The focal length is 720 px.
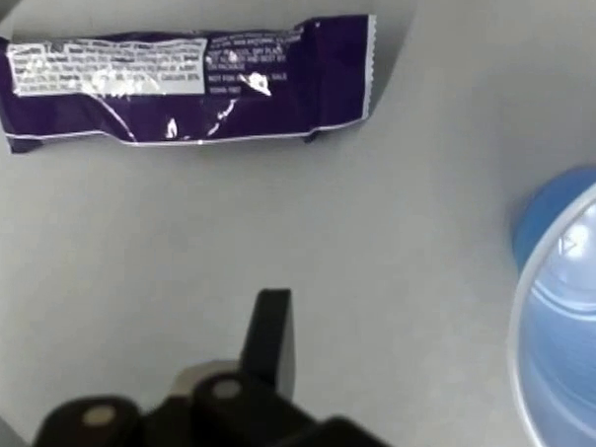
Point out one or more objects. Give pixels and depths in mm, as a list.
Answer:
- shiny purple wrapper [257, 107]: 258 mm

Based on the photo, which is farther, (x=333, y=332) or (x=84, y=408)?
(x=333, y=332)

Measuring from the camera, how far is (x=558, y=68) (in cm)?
26.0

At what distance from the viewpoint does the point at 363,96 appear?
256 millimetres

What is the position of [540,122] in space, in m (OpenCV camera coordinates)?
(0.090, -0.037, 0.264)

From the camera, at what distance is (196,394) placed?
116mm

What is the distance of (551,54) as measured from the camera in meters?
0.259

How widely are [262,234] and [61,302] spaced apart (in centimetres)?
8.9

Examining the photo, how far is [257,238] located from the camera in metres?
0.288

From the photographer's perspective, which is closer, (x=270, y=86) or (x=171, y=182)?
(x=270, y=86)

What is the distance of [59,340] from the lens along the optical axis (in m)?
0.307

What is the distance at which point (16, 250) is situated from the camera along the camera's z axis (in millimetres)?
302

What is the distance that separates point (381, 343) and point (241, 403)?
18.1cm

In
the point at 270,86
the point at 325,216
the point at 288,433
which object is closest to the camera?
the point at 288,433

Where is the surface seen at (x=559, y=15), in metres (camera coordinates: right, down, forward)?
(0.095, -0.075, 0.257)

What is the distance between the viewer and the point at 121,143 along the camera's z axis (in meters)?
0.289

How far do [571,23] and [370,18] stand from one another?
75 mm

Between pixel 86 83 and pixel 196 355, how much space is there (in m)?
0.115
